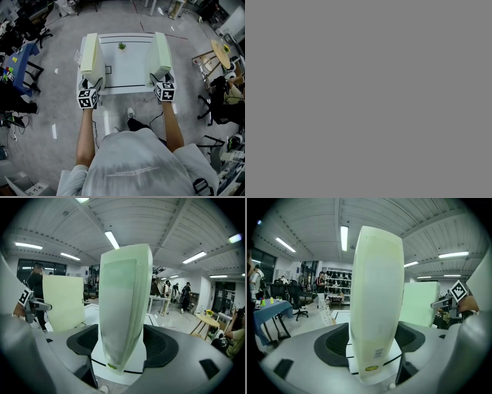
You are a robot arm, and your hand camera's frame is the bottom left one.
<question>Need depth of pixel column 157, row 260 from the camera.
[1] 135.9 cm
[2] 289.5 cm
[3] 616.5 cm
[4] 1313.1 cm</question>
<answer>2</answer>
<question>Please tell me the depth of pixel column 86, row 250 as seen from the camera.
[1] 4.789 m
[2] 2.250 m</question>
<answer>2</answer>
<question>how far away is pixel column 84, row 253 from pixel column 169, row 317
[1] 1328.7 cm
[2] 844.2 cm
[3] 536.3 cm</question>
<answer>3</answer>
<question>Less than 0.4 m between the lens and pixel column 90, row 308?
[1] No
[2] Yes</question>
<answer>1</answer>
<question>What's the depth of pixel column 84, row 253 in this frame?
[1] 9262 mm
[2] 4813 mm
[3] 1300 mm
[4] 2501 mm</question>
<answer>4</answer>
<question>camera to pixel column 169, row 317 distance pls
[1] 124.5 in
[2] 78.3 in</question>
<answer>2</answer>
